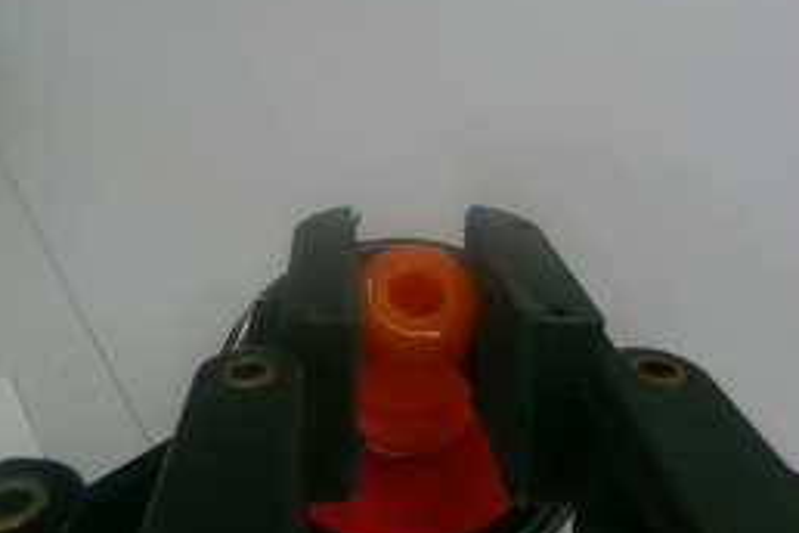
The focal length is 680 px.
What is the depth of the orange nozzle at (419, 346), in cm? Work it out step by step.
Physical size: about 3.0 cm
Opposite edges: (416, 454), (422, 247)
Size in pixels = sqrt((422 - 416)^2 + (454 - 247)^2) = 207 px
Depth = focal length * physical size / size in pixels = 680 * 3.0 / 207 = 9.9 cm
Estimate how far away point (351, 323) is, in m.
0.074
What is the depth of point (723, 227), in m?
0.155
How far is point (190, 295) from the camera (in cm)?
15.2
